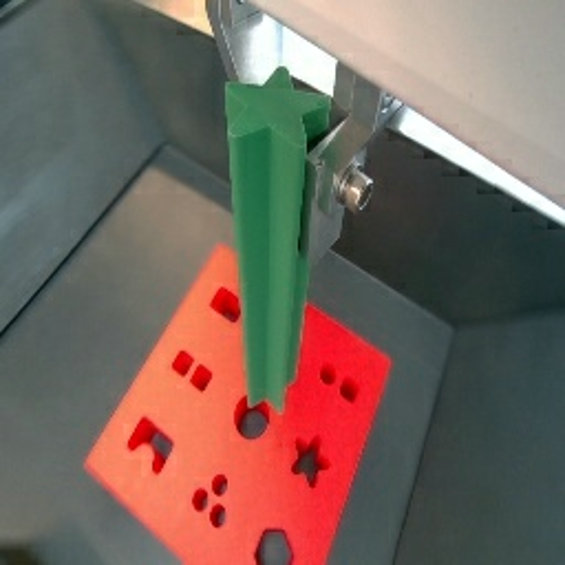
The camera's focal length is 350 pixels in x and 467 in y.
Which of the point at <385, 252> or the point at <380, 356> is the shorter distance from the camera?
Answer:
The point at <380, 356>
Which of the point at <544, 433> or the point at <135, 265> is the shorter distance from the camera?
Answer:
The point at <544, 433>
Which of the point at <175, 235> or the point at <186, 303> is the shorter distance from the camera?
Answer:
The point at <186, 303>
what depth is the point at <171, 292> at
No need to be exact.
Answer:
About 46 cm
